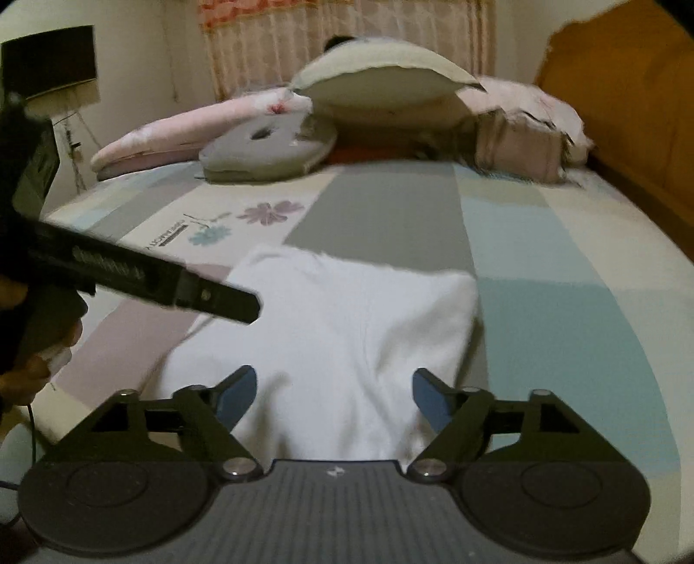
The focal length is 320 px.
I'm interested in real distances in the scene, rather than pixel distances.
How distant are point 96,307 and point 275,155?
467mm

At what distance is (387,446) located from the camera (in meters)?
0.17

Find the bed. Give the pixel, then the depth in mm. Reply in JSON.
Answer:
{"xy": [564, 268], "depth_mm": 320}

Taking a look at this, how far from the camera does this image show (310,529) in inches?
1.57

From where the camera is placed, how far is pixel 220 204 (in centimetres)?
58.3

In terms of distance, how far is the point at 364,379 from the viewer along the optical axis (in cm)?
21.1

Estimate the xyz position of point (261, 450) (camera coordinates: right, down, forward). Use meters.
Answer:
(-0.046, 0.096, 0.184)

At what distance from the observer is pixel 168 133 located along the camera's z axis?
3.050ft

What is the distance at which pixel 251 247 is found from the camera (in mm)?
420

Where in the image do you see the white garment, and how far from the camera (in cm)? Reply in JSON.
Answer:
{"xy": [347, 329], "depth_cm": 24.9}

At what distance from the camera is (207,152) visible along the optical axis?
0.68 m

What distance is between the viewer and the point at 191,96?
2.33 meters

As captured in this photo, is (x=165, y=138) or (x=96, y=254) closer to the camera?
(x=96, y=254)

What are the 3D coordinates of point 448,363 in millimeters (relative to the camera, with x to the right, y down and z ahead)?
(78, 46, 212)

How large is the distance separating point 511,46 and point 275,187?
2.42 m

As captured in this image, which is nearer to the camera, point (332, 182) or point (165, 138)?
point (332, 182)

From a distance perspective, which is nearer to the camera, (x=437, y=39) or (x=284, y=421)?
(x=284, y=421)

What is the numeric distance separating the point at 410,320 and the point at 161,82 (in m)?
2.88

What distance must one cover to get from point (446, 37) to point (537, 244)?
7.563 ft
